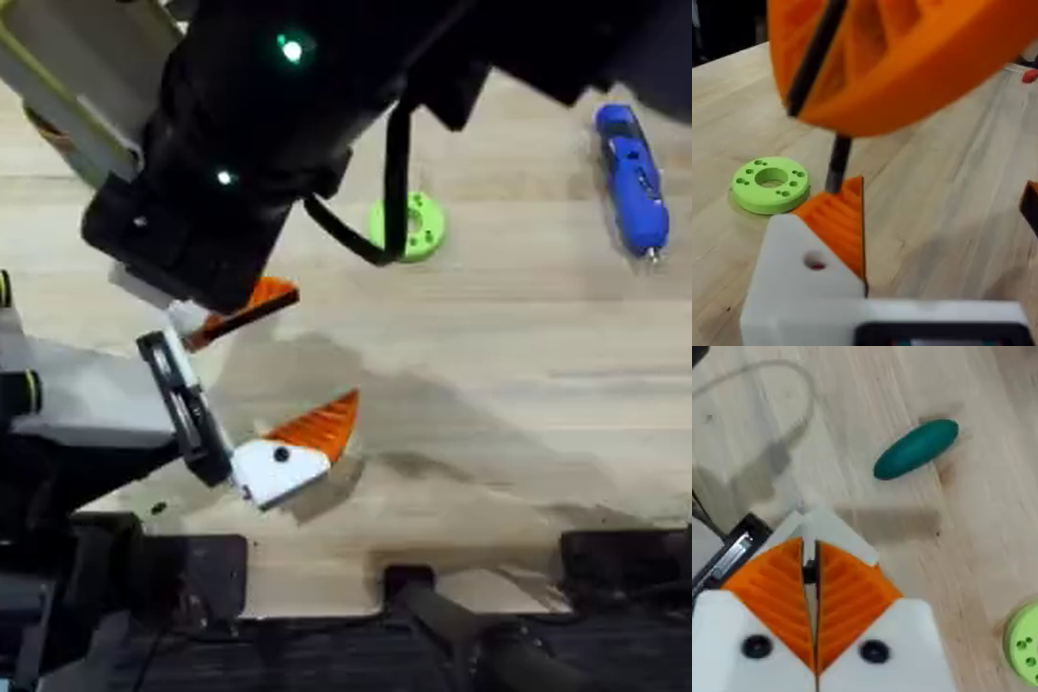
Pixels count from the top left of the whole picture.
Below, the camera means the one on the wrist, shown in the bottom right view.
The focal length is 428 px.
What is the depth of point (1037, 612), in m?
0.423
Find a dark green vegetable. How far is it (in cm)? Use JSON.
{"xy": [918, 450], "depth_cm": 40.6}
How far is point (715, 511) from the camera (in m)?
0.445
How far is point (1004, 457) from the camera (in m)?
0.435
